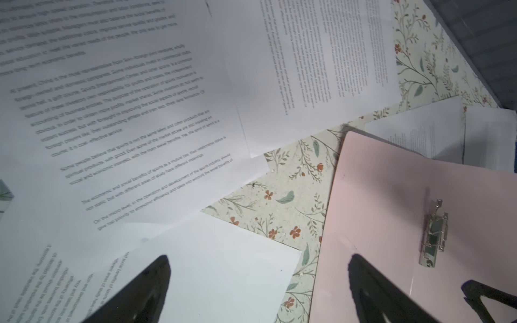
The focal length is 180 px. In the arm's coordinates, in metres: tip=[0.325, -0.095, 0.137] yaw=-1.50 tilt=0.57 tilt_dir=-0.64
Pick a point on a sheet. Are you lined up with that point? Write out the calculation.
Sheet: at (309, 55)
Where the gripper would land: (215, 204)
Error right in the image ≈ 0.126 m
Error up in the image ≈ 0.176 m
Image right, in the arm's axes = (cos(yaw), sin(yaw)) = (cos(-1.50), sin(-1.50)) = (0.071, -0.997)
Image up, in the arm's axes = (-sin(yaw), cos(yaw)) = (0.997, 0.071)
Move = error right × image right + error up × image up = 0.126 × (0.071, -0.997) + 0.176 × (0.997, 0.071) = (0.184, -0.113) m
Goal = tip + move = (0.325, -0.095) + (0.184, -0.113) = (0.509, -0.208) m
Distance to move = √(0.184² + (-0.113)²) = 0.216 m
Lined up (within 0.02 m)? 0.216 ≥ 0.02, so no
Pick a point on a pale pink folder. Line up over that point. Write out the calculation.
Pale pink folder: at (388, 186)
Where the gripper would land: (215, 204)
Error right in the image ≈ 0.305 m
Error up in the image ≈ -0.004 m
Image right, in the arm's axes = (cos(yaw), sin(yaw)) = (cos(-1.50), sin(-1.50)) = (0.071, -0.997)
Image up, in the arm's axes = (-sin(yaw), cos(yaw)) = (0.997, 0.071)
Move = error right × image right + error up × image up = 0.305 × (0.071, -0.997) + (-0.004) × (0.997, 0.071) = (0.018, -0.304) m
Goal = tip + move = (0.325, -0.095) + (0.018, -0.304) = (0.343, -0.399) m
Distance to move = √(0.018² + (-0.304)²) = 0.305 m
Already lined up (within 0.02 m)? 0.305 ≥ 0.02, so no
